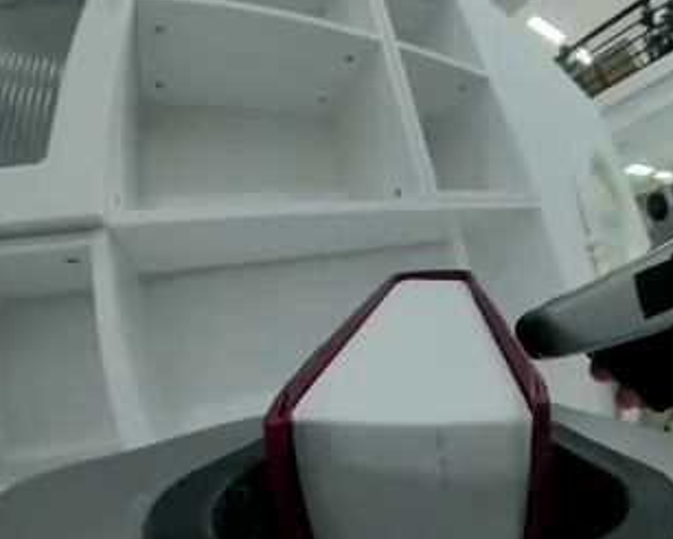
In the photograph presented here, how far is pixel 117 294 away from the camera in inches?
12.46

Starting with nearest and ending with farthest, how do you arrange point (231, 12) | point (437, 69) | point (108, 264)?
point (108, 264)
point (231, 12)
point (437, 69)

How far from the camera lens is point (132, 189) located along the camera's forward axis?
18.34 inches

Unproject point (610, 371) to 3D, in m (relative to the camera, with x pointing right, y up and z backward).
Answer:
(0.148, -0.061, -0.142)

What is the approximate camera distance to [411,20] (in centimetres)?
75.1

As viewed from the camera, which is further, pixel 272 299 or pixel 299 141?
pixel 299 141

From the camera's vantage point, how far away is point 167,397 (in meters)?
0.488

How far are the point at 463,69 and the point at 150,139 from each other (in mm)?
620

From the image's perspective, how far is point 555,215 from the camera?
3.330ft

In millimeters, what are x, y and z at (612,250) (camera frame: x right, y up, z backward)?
(1152, 64, -1096)

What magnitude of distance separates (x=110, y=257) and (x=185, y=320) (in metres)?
0.237

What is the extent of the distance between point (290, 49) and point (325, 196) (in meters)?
0.283

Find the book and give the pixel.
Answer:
(413,518)

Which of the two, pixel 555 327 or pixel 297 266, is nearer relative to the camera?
pixel 555 327

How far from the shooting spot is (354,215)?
1.358ft

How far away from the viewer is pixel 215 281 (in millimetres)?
551

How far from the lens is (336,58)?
52.6 centimetres

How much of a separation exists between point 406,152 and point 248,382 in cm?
44.6
